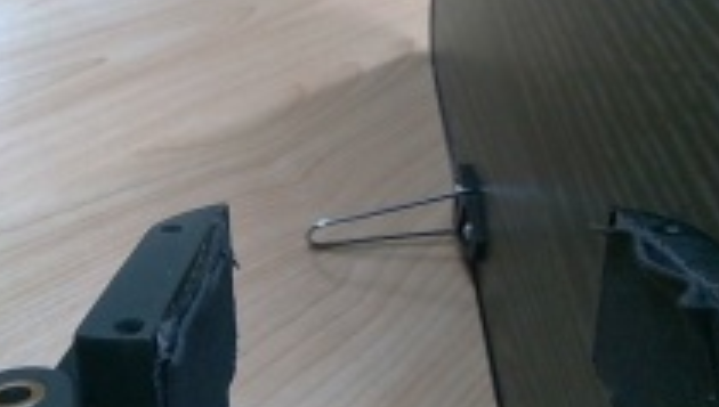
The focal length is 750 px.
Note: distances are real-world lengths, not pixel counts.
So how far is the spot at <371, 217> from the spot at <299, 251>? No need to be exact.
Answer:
4 centimetres
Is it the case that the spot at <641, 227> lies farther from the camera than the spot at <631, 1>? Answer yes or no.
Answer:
no
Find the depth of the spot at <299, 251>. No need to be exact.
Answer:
30 centimetres
